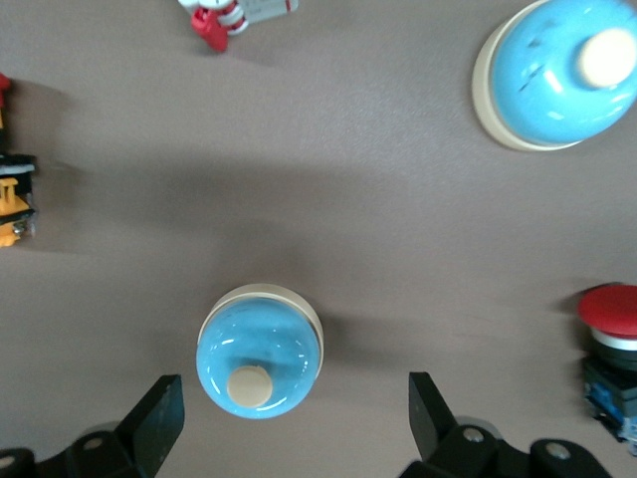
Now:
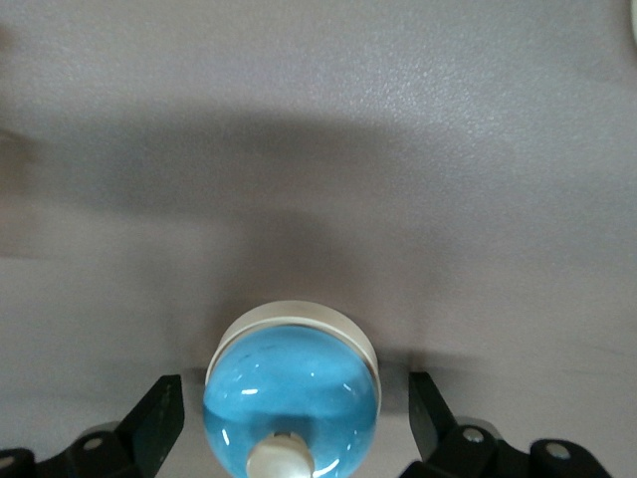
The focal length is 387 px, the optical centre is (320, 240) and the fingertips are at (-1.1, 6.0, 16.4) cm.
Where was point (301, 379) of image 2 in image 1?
[265, 333]
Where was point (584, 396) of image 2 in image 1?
[468, 353]
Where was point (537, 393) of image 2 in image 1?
[436, 351]
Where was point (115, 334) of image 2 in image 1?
[135, 309]
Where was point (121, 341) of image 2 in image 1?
[140, 314]
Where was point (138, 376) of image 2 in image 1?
[157, 342]
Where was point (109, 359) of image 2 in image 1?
[134, 329]
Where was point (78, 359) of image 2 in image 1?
[107, 329]
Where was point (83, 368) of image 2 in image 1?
[115, 336]
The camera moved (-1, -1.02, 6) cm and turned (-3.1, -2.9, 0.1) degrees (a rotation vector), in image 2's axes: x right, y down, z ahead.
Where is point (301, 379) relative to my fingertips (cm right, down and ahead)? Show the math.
In image 1: (265, 333)
Lens distortion: small
With the camera's turn undone = (265, 333) rotated by (3.1, 2.9, -0.1) degrees = (286, 311)
Parallax in y = 311 - 379 = -68 px
Pixels from centre = 311 - 240 = 71 px
Depth = (focal length * move down - pixels from centre * move ahead) / parallax = (387 * (-1.02) - 71 * 6) / (-68) = (-394.74 - 426) / (-68) = -820.74 / (-68) = 12.1 cm
Right of the camera = (x - centre x) * depth / focal length = (301 - 320) * 12.1 / 387 = -0.6 cm
Down from the camera = (y - centre y) * depth / focal length = (379 - 240) * 12.1 / 387 = 4.3 cm
From the fingertips = (right, down, depth) - fingertips = (-0.6, 4.3, 12.1) - (-1.1, 6.0, 16.4) = (0.5, -1.7, -4.3) cm
Between the fingers? no
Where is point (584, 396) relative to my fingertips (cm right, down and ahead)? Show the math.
In image 1: (468, 353)
Lens distortion: small
With the camera's turn undone = (468, 353) rotated by (3.1, 2.9, -0.1) degrees = (489, 332)
Parallax in x = 489 - 584 = -95 px
Pixels from centre = 489 - 320 = 169 px
Depth = (focal length * move right - pixels from centre * move ahead) / parallax = (387 * (-1) - 169 * 6) / (-95) = (-387 - 1014) / (-95) = -1401 / (-95) = 14.7 cm
Right of the camera ~ 10.2 cm
Down from the camera ~ 6.0 cm
From the fingertips = (right, down, depth) - fingertips = (10.2, 6.0, 14.7) - (-1.1, 6.0, 16.4) = (11.3, 0.0, -1.7) cm
Between the fingers? no
